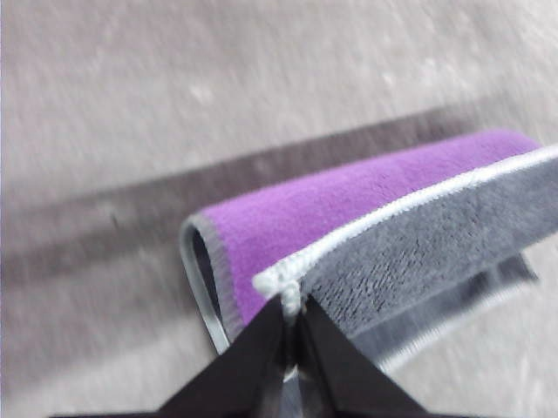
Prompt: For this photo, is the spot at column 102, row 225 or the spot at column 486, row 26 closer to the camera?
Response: spot at column 102, row 225

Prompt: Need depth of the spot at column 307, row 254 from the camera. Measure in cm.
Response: 12.0

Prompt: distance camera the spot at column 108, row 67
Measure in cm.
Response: 16.4

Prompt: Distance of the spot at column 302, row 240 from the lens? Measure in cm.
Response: 16.4

